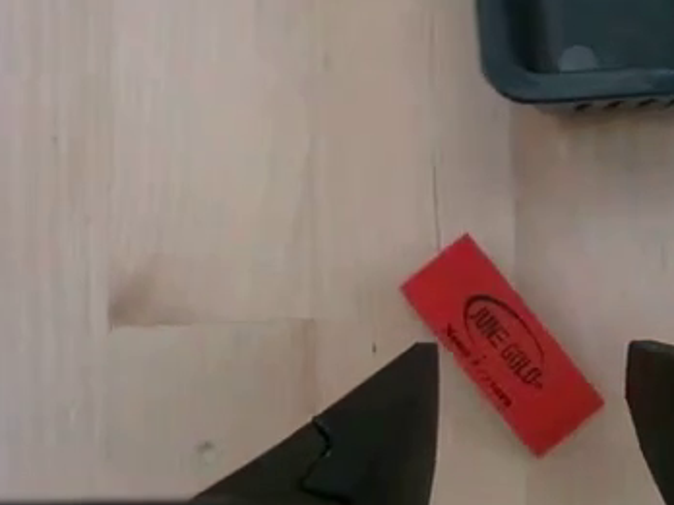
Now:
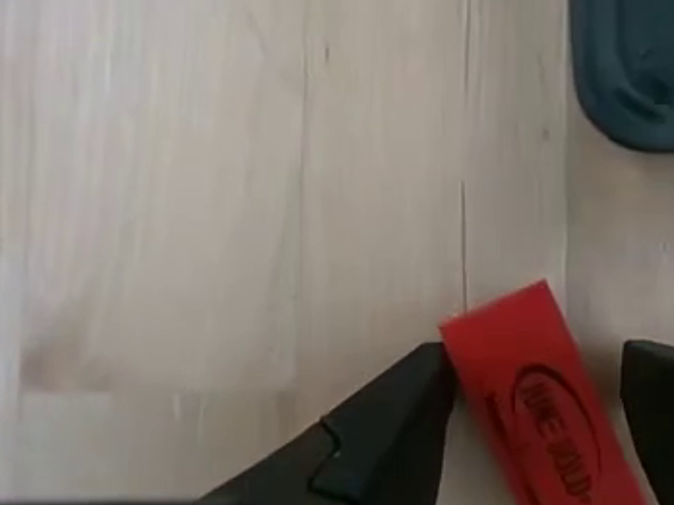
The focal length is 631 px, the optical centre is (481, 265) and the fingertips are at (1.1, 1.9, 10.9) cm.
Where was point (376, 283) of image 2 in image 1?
[372, 235]
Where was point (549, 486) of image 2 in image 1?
[508, 381]
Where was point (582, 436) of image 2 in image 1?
[523, 339]
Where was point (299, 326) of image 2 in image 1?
[315, 274]
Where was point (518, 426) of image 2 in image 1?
[474, 343]
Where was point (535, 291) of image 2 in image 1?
[463, 243]
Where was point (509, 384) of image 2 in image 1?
[461, 315]
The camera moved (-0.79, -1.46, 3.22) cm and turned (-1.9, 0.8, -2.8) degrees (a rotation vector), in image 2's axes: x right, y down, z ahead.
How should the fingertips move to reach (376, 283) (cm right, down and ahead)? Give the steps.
In image 1: (372, 235)
Lens distortion: small
Without the rotation = (372, 235) rotated by (1.9, -0.8, 2.8) degrees = (365, 208)
Disparity in y = 208 − 283 = -75 px
Pixels from centre = 208 − 265 = -57 px
Depth = (focal length × move down − pixels from centre × move ahead) / disparity = (631 × (-1.46) − (-57) × 3.22) / (-75) = (-921.26 − (-183.54)) / (-75) = -737.72 / (-75) = 9.8 cm
Right of the camera = (x − centre x) × depth / focal length = (376 − 481) × 9.8 / 631 = -1.6 cm
Down from the camera = (y − centre y) × depth / focal length = (283 − 265) × 9.8 / 631 = 0.3 cm
From the fingertips = (right, down, depth) − fingertips = (-1.6, 0.3, 9.8) − (1.1, 1.9, 10.9) = (-2.7, -1.6, -1.1) cm
Would closing now pinch that exact spot? no
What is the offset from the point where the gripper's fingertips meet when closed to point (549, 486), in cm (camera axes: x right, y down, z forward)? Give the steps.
In image 1: (508, 381)
Lens distortion: small
Without the rotation = (508, 381) rotated by (1.9, -0.8, 2.8) degrees = (494, 360)
Disparity in y = 360 − 486 = -126 px
Pixels from centre = 360 − 265 = 95 px
Depth = (focal length × move down − pixels from centre × move ahead) / disparity = (631 × (-1.46) − 95 × 3.22) / (-126) = (-921.26 − 305.9) / (-126) = -1227.16 / (-126) = 9.7 cm
Right of the camera = (x − centre x) × depth / focal length = (549 − 481) × 9.7 / 631 = 1.0 cm
Down from the camera = (y − centre y) × depth / focal length = (486 − 265) × 9.7 / 631 = 3.4 cm
From the fingertips = (right, down, depth) − fingertips = (1.0, 3.4, 9.7) − (1.1, 1.9, 10.9) = (-0.1, 1.5, -1.2) cm
Would closing now pinch that exact spot? maybe
